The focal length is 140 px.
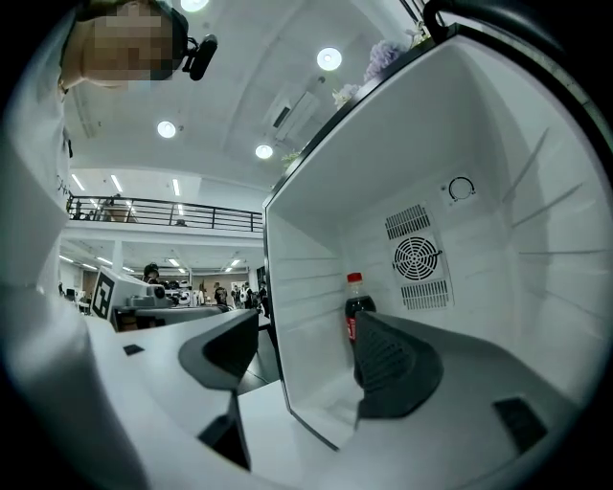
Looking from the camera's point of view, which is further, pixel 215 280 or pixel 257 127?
pixel 215 280

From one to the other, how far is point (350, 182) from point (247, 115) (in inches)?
182.25

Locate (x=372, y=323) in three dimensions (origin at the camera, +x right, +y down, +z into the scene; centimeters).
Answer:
(3.7, 4.7, 7.2)

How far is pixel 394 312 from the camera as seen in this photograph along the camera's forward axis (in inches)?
10.56

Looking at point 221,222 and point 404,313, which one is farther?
point 221,222

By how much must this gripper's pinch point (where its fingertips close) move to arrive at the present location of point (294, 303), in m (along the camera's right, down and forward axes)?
(-0.017, 0.068, 0.158)

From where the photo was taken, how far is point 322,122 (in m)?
3.332

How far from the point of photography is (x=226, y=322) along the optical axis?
0.209 feet

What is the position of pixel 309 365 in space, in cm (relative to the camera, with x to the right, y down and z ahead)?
(0.5, 24.8, 23.6)

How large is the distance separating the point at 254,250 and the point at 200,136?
3.888 metres

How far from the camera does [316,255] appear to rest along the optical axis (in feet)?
1.098

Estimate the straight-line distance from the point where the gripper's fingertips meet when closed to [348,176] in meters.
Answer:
0.198

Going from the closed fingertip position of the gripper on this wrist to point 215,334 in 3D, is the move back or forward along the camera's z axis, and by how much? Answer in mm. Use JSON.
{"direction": "back", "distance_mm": 56}

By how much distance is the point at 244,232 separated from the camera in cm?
412.3

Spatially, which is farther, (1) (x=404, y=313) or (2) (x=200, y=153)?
(2) (x=200, y=153)

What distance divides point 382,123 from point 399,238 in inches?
8.68

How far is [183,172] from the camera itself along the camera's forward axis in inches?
130.42

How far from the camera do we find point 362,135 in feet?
0.467

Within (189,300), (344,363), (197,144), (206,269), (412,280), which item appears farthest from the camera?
(206,269)

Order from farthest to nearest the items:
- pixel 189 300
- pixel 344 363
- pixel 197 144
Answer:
pixel 197 144, pixel 189 300, pixel 344 363

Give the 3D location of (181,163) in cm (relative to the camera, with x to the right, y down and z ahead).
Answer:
(-377.8, -235.0, 321.6)

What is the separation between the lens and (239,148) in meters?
3.772

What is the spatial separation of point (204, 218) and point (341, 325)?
4702mm

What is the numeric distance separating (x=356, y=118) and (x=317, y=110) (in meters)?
4.408

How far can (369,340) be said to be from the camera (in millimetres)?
71

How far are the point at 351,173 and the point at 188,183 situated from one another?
17.780 ft

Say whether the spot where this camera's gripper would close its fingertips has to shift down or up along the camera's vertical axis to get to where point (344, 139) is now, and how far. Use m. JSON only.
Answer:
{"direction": "up", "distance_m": 0.175}
